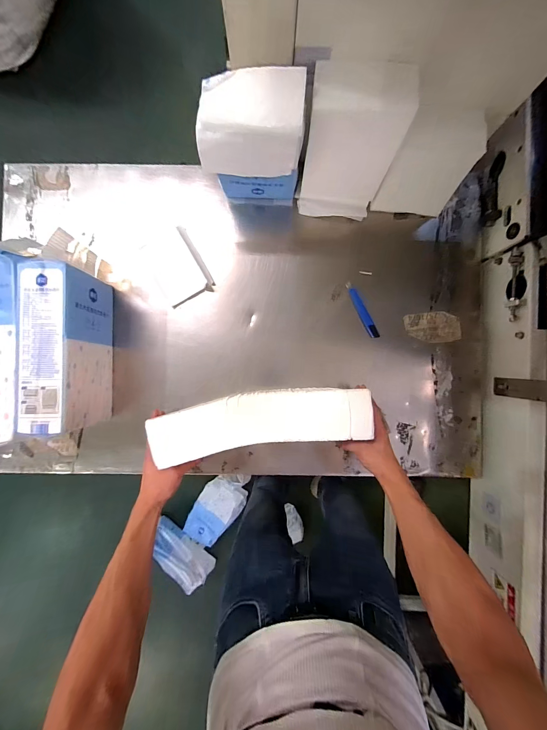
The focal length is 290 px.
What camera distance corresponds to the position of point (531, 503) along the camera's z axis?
58.1 centimetres

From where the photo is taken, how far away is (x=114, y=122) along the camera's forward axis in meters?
1.481

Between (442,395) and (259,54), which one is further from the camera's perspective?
(442,395)

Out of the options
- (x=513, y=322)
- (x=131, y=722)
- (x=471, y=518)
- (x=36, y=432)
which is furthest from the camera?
(x=131, y=722)

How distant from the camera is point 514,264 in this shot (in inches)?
23.89

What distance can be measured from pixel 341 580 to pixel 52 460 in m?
0.673

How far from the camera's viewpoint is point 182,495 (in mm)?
1313

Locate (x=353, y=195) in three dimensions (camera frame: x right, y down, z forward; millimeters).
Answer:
(169, -359, 611)

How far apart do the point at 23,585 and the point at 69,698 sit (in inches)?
69.31

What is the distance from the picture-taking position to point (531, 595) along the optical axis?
0.563 m

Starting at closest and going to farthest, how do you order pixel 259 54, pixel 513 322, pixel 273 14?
pixel 273 14
pixel 259 54
pixel 513 322

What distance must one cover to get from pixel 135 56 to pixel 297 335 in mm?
1673

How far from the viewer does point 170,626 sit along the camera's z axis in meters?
1.326

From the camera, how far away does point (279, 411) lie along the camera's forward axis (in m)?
0.510

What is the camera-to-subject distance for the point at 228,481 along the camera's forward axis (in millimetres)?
1324

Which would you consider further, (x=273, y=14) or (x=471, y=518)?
(x=471, y=518)

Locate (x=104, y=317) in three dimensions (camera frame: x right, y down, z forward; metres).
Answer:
(-0.363, -0.103, 0.621)

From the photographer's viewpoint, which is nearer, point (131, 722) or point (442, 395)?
point (442, 395)

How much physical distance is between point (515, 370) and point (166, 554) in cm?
141.4

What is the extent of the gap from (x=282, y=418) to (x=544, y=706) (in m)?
0.395

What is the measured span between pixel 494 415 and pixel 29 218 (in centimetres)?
114.6

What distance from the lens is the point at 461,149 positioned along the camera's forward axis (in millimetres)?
546

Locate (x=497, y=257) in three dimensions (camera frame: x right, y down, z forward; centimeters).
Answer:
(51.1, -24.5, 65.8)
